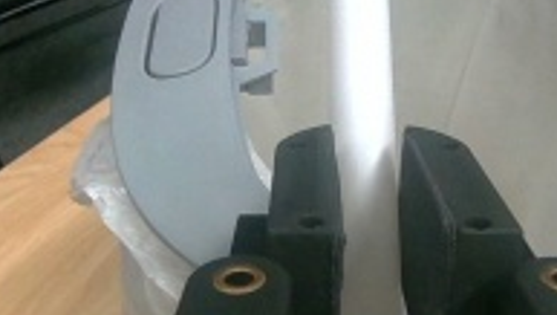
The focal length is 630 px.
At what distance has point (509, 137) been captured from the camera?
1.082 feet

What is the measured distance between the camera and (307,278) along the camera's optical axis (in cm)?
7.9

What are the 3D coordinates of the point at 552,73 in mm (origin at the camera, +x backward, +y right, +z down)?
(-285, 128, -39)

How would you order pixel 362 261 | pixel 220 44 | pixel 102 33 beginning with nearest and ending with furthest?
1. pixel 362 261
2. pixel 220 44
3. pixel 102 33

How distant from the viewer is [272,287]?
7.1cm

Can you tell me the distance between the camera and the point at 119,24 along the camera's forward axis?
5.063 feet

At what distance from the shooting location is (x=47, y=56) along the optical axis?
1489 mm

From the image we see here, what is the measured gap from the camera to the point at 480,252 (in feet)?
0.252

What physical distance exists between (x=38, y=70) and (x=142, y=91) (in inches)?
54.55

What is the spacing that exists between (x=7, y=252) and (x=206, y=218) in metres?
0.340

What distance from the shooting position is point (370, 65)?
0.115 meters

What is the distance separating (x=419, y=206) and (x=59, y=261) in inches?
15.26

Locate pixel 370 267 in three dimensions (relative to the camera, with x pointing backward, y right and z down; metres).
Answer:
(-0.103, 0.015, 0.018)

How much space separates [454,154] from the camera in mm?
97

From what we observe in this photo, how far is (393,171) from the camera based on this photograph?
11.1 centimetres

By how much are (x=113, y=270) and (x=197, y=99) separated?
0.935 ft

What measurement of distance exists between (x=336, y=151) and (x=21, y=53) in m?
1.532

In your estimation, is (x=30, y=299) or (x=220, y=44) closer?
(x=220, y=44)

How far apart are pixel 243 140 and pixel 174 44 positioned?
45 mm

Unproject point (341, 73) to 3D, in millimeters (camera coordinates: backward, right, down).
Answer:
(-117, 12, -16)

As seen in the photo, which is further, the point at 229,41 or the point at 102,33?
the point at 102,33

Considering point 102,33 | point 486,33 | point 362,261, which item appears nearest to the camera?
point 362,261

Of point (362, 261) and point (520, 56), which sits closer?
point (362, 261)
